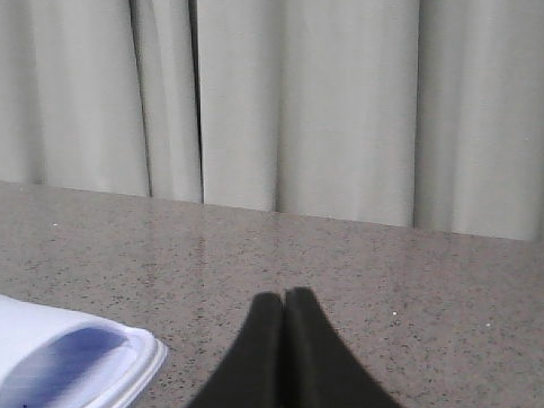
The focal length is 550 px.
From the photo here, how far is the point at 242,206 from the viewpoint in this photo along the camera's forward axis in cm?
69.0

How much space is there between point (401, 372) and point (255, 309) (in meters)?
0.308

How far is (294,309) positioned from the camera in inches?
4.05

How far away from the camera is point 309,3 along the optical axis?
0.623m

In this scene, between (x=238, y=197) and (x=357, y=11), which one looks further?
(x=238, y=197)

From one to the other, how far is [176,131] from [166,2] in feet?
0.494

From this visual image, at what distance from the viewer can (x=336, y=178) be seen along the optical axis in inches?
26.04

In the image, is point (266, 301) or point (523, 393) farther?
point (523, 393)

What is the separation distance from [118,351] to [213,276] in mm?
251

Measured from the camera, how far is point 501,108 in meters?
0.577

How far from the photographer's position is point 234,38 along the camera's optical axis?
627 millimetres

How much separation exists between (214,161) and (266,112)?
0.091 meters

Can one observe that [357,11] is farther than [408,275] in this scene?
Yes

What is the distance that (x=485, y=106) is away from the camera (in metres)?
0.580

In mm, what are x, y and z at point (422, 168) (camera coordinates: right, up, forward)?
(174, 41, 632)

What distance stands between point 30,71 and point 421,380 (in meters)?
0.638

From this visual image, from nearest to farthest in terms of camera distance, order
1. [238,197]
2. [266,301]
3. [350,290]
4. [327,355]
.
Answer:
1. [327,355]
2. [266,301]
3. [350,290]
4. [238,197]

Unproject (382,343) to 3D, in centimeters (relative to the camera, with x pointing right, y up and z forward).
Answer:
(8.2, -10.4, 41.5)

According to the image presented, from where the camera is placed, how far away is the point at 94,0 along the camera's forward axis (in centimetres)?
66.1

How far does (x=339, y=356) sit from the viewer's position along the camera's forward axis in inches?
3.41

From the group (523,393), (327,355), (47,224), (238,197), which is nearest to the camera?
(327,355)

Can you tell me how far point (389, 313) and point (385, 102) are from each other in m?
0.249

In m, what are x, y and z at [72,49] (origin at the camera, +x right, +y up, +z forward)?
(-0.250, 0.195, 0.695)
